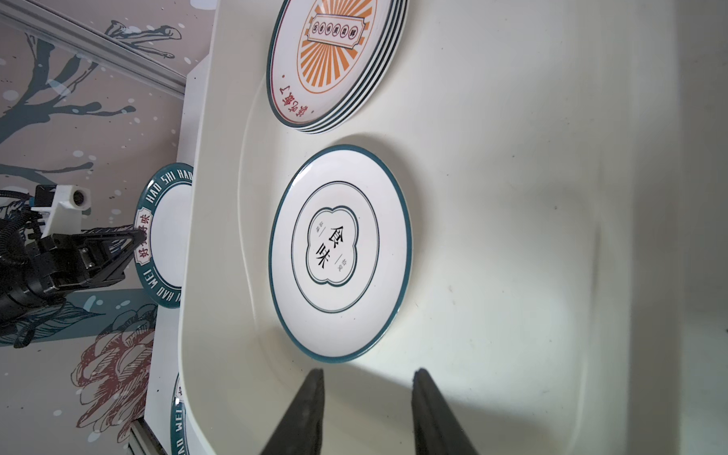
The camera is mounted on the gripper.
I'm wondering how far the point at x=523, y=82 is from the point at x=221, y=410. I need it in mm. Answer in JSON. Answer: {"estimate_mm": 329}
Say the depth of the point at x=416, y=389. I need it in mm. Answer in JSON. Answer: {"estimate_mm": 85}
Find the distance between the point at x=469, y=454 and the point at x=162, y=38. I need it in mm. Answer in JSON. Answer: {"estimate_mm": 761}
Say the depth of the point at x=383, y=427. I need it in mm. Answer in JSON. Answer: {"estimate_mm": 206}
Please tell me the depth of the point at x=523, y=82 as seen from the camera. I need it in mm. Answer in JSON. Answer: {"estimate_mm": 174}
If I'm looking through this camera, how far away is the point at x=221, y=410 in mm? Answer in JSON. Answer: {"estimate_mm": 234}
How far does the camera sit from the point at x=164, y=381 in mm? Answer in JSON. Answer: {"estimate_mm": 514}
